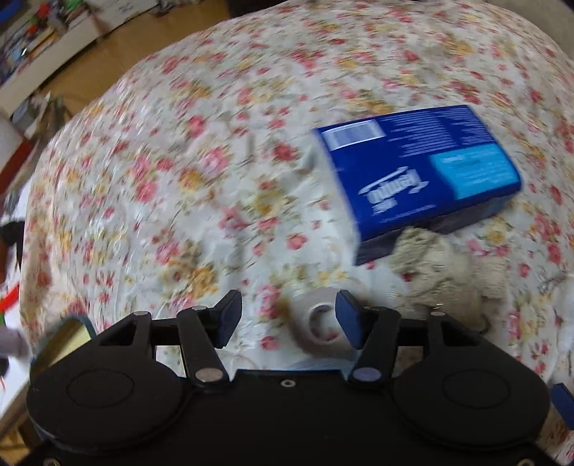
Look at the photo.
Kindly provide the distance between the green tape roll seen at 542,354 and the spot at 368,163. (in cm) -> I don't see any green tape roll in this image.
Is there a tape roll in this image? -> Yes.
What's the distance from my viewpoint to the flowered bedspread seen at 172,172? (in cm) -> 23.7 cm.
distance from the spot at 229,109 to the spot at 434,270? (in cm) -> 24.6 cm.
